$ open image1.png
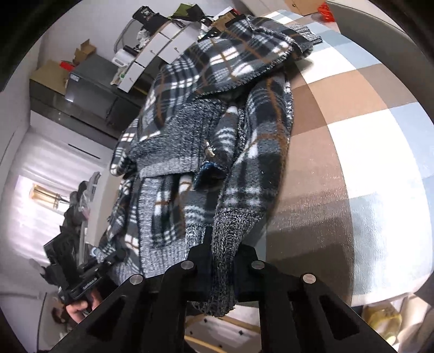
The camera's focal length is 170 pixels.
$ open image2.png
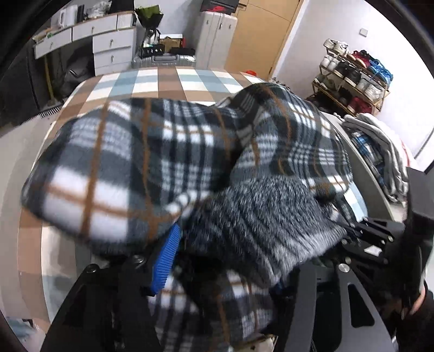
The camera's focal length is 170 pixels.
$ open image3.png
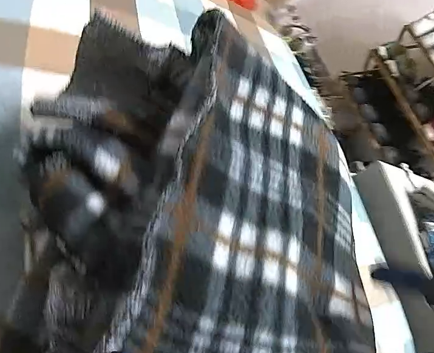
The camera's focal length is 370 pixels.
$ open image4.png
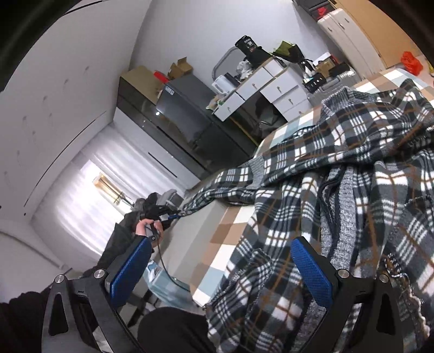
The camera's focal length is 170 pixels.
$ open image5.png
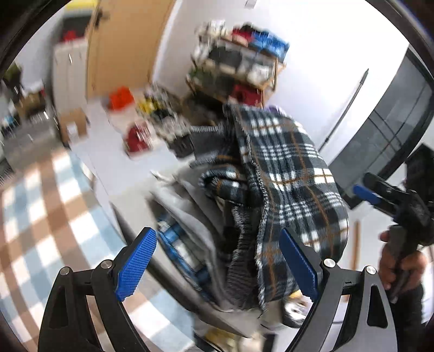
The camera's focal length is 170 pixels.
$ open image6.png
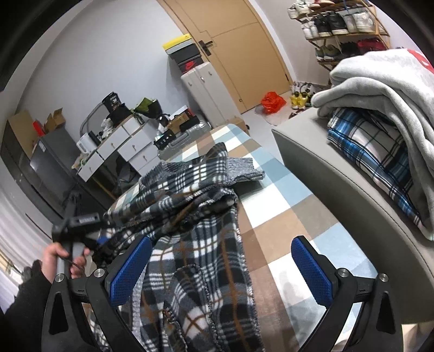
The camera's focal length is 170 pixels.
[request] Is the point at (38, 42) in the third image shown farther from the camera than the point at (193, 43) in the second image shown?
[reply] nope
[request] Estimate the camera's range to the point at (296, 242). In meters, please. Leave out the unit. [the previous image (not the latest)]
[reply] 0.075
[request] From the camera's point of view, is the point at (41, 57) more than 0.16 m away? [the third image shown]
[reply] yep
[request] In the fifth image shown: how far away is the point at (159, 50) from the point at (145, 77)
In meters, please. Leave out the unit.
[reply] 0.369
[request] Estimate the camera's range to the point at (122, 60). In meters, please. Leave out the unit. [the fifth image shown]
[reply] 1.132
